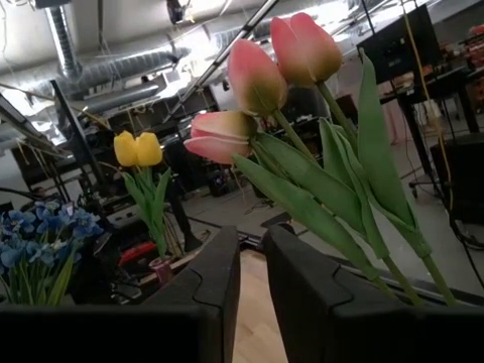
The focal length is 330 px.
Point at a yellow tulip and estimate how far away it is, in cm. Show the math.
Position in the image: (147, 146)
Edge pixels: (148, 132), (148, 165)
Apparent span = 165 - 132 = 33 px
Physical span ≈ 4.8 cm
Distance from the camera = focal length * physical span / apparent span = 330 * 4.8 / 33 = 48.0 cm
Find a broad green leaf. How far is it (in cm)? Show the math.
Position in the image: (288, 196)
Edge pixels: (301, 222), (317, 202)
Apparent span = sqrt((317 - 301)^2 + (222 - 202)^2) = 26 px
Physical span ≈ 1.5 cm
Distance from the camera = focal length * physical span / apparent span = 330 * 1.5 / 26 = 19.0 cm
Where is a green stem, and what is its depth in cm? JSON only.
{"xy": [323, 91], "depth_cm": 18.5}
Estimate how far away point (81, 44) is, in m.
4.007
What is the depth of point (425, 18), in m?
2.367
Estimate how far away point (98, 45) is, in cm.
418.0
